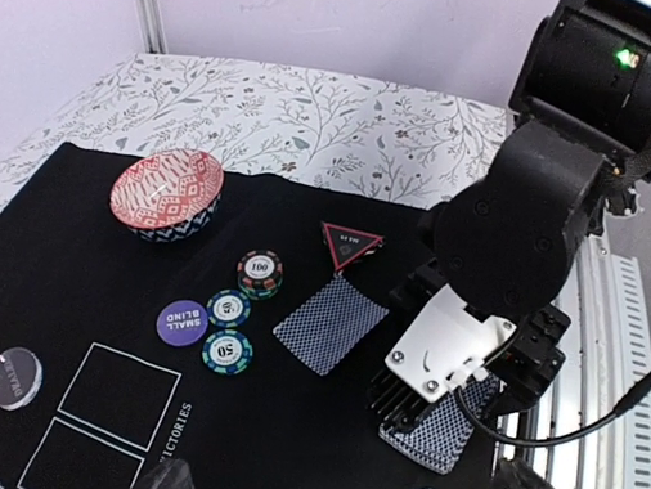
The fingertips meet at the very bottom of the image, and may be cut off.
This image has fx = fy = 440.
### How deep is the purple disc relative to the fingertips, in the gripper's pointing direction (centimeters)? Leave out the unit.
24.5

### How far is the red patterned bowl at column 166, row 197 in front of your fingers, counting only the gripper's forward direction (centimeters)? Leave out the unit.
37.2

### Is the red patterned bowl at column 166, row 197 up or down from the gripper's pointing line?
down

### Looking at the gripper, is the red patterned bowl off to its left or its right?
left

